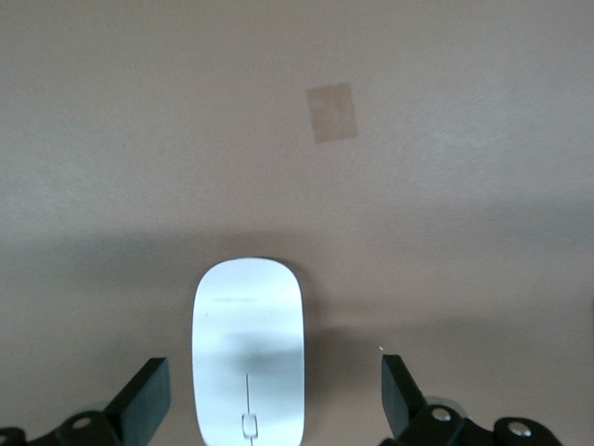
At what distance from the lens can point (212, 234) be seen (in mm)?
193

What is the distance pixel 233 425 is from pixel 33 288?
13.4cm

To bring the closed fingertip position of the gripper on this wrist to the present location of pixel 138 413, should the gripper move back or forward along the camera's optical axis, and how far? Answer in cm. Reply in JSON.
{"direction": "back", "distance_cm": 4.2}

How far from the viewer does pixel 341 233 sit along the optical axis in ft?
0.63

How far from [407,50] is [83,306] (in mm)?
222

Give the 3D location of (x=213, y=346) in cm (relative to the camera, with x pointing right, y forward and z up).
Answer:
(-4.5, 18.7, -6.2)

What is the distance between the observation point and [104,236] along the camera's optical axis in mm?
195

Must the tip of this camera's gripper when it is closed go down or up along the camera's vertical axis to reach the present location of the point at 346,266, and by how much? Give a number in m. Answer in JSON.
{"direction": "up", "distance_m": 0.041}

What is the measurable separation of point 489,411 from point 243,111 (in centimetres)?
21.2

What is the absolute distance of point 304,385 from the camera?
0.20 metres

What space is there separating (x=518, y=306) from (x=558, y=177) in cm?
7.1

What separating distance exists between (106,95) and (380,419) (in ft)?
0.76

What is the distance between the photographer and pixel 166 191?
0.19m

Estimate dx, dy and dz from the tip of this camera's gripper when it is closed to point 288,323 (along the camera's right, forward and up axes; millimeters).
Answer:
(4, 22, 12)

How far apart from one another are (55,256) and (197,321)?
0.09 metres

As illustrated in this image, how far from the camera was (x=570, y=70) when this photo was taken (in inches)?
7.16

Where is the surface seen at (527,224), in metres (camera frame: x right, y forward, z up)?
(0.121, 0.190, 0.001)

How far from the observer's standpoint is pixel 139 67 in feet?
0.61

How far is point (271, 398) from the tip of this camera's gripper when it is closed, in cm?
3.8

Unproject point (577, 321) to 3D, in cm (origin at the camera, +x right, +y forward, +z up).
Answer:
(15.1, 19.4, -5.1)

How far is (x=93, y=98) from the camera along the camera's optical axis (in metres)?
0.19

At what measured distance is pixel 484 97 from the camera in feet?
0.60
